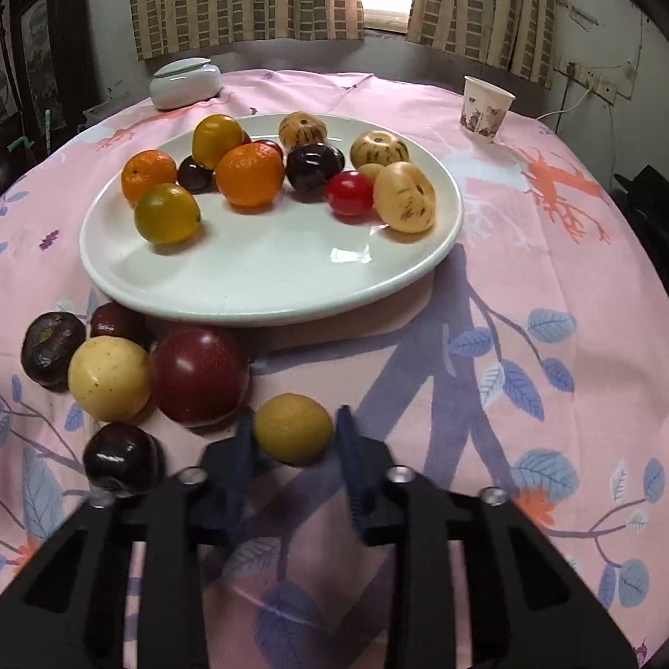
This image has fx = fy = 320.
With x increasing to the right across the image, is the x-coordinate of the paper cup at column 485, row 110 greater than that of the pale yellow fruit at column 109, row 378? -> yes
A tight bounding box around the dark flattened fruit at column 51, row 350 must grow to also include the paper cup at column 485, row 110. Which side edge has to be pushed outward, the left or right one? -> right
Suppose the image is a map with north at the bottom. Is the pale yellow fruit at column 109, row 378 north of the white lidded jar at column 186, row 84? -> yes
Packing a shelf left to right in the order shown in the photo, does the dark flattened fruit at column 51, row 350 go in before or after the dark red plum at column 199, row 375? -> before
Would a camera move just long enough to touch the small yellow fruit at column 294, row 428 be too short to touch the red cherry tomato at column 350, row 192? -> yes
